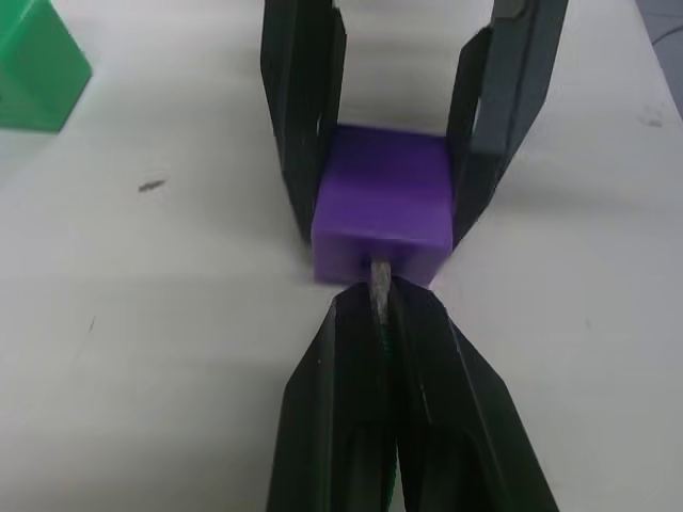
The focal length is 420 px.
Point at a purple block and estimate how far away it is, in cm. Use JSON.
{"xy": [385, 196], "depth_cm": 8.8}
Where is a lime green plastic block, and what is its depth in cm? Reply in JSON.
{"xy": [46, 72], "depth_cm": 12.3}
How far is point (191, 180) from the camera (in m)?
0.120
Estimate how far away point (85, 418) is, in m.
0.091
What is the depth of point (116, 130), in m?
0.131
